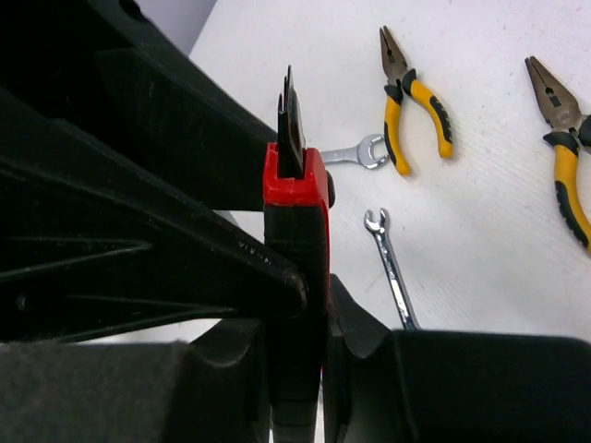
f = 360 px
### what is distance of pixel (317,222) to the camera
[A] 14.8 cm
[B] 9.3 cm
[B]

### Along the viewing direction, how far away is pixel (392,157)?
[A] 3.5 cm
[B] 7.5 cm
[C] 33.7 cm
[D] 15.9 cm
[C]

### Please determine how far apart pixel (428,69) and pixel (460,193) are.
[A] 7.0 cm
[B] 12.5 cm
[B]

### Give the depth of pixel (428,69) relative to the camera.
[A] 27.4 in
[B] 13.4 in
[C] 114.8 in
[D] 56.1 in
[B]

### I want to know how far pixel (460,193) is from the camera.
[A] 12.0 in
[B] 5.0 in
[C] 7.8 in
[A]

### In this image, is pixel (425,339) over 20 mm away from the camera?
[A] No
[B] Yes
[B]

